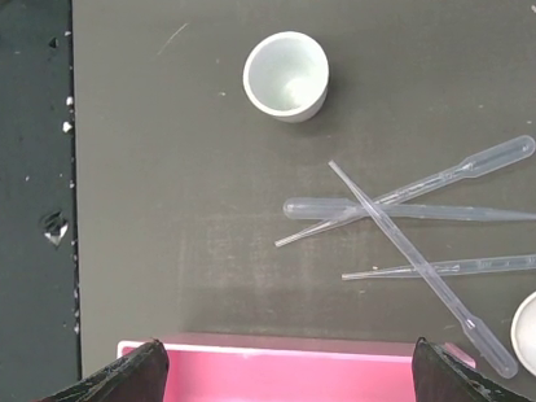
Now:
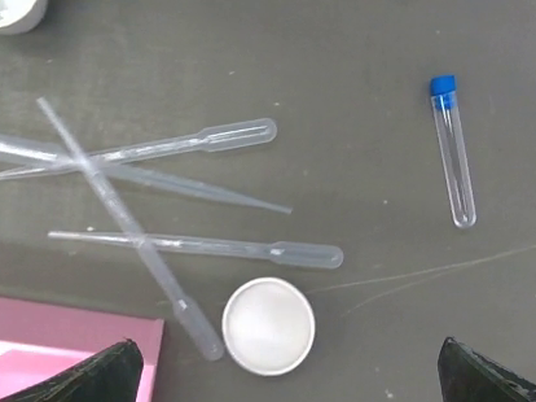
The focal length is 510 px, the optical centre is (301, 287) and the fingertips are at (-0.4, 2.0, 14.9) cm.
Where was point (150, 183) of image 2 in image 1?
[424, 216]
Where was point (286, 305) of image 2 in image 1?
out of view
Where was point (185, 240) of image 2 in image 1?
[464, 263]
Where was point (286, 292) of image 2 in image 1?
out of view
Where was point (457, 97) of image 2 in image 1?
out of view
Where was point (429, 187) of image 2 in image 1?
out of view
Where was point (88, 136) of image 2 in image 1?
[366, 188]
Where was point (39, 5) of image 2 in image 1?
[325, 91]
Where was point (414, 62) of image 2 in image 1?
out of view
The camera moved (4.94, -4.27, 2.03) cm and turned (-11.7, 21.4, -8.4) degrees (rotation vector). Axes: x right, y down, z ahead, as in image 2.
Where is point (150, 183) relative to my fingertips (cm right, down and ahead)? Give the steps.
Same point in image 1: (424, 216)
Lens distortion: small
With the camera's turn undone = (424, 216) rotated by (11.7, -21.4, 8.4) degrees = (249, 113)
Parallax in x = 249 - 150 = 99 px
Pixels from centre = 249 - 301 = -52 px
Depth = (focal length * move right - pixels from centre * move ahead) / parallax = (510 * 4.94 - (-52) * 2.03) / 99 = (2519.4 - (-105.56)) / 99 = 2624.96 / 99 = 26.5 cm
Right of the camera = (x - centre x) * depth / focal length = (150 - 301) * 26.5 / 510 = -7.8 cm
Down from the camera = (y - centre y) * depth / focal length = (183 - 287) * 26.5 / 510 = -5.4 cm
Offset = (right, down, depth) - fingertips = (-7.8, -5.4, 26.5) - (-0.4, 2.0, 14.9) = (-7.4, -7.4, 11.6) cm
Would closing now pinch that exact spot? no
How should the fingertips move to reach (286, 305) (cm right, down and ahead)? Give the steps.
Same point in image 1: out of view, so can't triangulate
Depth by eye ~ 27.8 cm
Right of the camera = (x - centre x) * depth / focal length = (286 - 301) * 27.8 / 510 = -0.8 cm
Down from the camera = (y - centre y) * depth / focal length = (305 - 287) * 27.8 / 510 = 1.0 cm
Offset = (right, down, depth) - fingertips = (-0.8, 1.0, 27.8) - (-0.4, 2.0, 14.9) = (-0.4, -1.0, 12.9) cm
Would closing now pinch that exact spot? no
